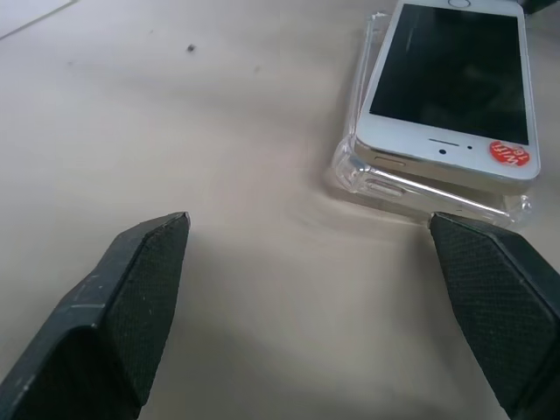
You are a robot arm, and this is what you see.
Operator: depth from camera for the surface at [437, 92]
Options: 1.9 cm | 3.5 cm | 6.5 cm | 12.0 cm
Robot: 12.0 cm
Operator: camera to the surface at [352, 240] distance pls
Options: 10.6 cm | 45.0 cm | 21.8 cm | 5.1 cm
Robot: 10.6 cm
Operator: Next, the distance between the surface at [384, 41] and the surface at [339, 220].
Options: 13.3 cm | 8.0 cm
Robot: 8.0 cm
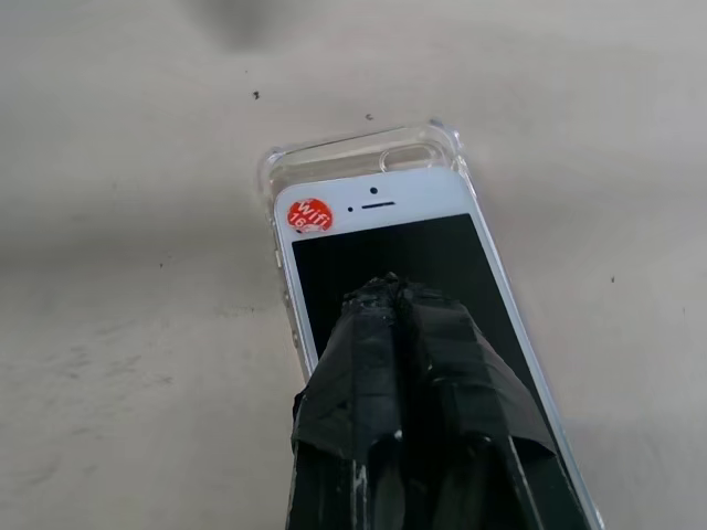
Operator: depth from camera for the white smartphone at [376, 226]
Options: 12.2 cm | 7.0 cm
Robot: 12.2 cm
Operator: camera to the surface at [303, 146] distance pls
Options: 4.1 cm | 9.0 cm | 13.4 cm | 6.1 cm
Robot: 13.4 cm
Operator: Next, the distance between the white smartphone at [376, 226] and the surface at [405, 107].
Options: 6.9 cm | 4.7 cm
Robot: 4.7 cm
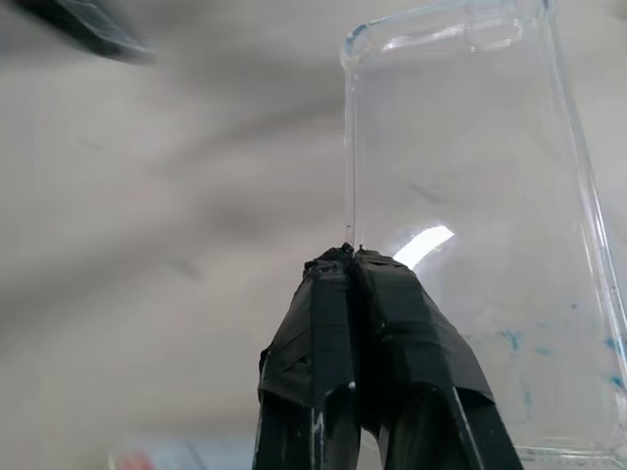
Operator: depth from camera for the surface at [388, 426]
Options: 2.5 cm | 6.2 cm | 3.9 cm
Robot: 6.2 cm
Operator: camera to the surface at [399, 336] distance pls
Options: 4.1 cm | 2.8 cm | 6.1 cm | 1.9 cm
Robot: 6.1 cm
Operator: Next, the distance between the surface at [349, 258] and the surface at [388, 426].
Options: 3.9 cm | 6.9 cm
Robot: 3.9 cm
